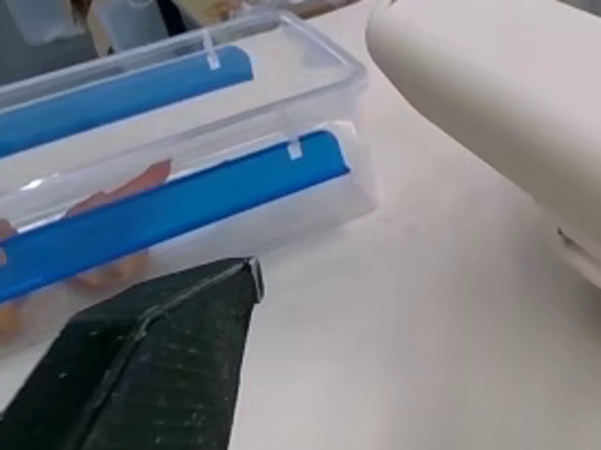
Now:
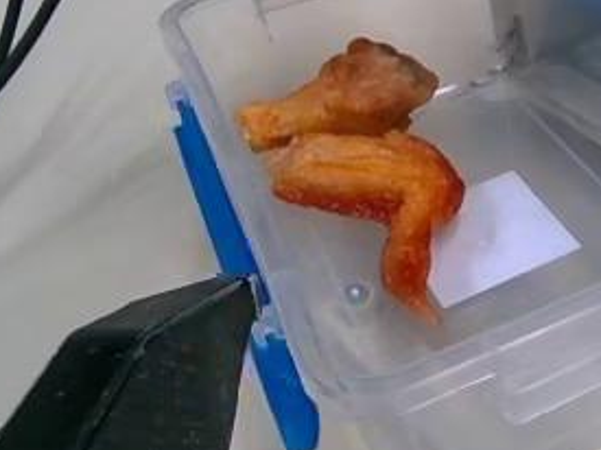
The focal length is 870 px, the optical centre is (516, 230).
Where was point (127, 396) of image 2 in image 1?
on the gripper
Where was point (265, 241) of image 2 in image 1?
out of view
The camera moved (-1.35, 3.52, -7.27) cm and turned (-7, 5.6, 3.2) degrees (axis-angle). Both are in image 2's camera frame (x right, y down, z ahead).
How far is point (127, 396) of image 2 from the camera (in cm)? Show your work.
In image 1: it moves with the camera, so can't triangulate
Depth ≈ 7.0 cm
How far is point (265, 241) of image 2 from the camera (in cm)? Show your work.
In image 1: out of view, so can't triangulate
Depth ≈ 19.4 cm
